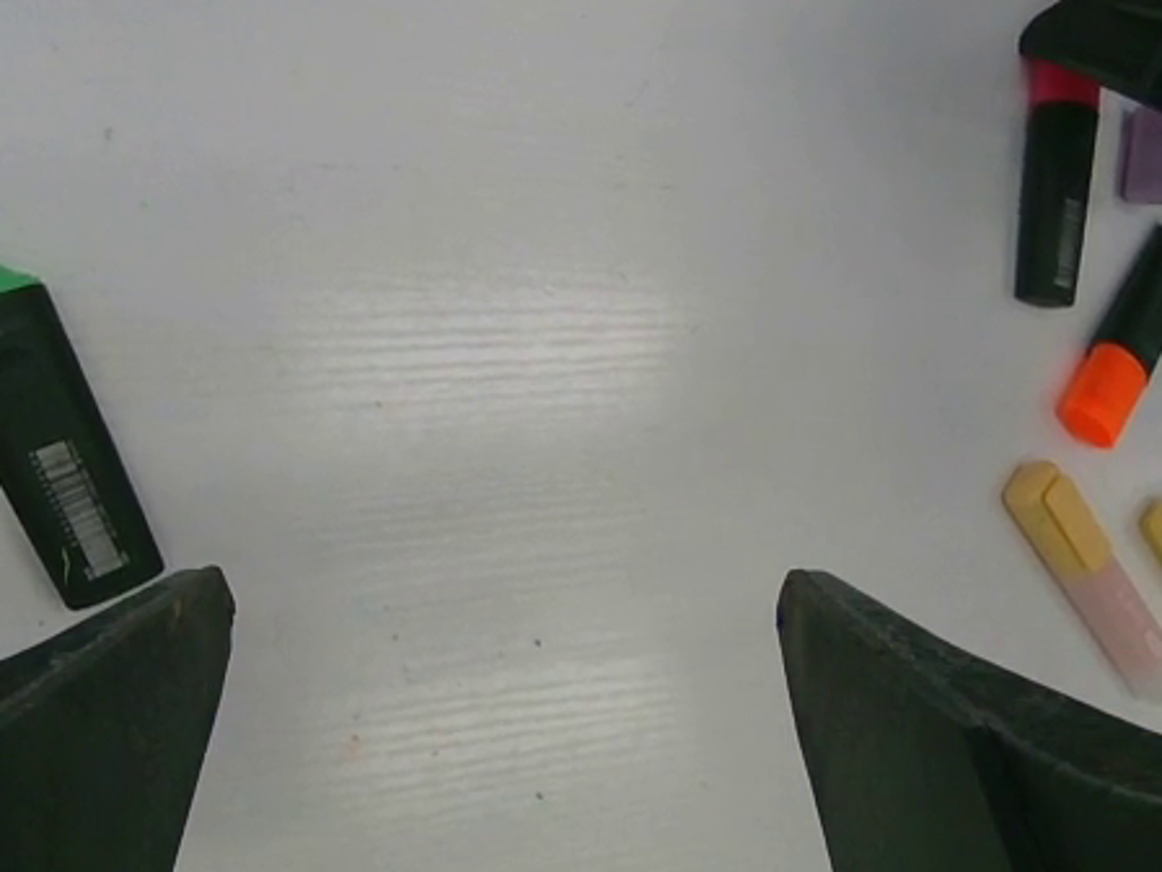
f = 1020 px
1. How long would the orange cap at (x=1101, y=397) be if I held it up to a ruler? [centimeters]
Around 3.7 cm, longest side.
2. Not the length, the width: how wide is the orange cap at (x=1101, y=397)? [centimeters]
I'd put it at 2.5 cm.
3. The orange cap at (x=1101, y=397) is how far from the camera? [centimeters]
Roughly 37.5 cm.
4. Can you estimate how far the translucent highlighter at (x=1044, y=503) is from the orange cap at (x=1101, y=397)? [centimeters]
Roughly 5.1 cm in a straight line.
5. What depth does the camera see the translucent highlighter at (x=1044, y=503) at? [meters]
About 0.361 m.
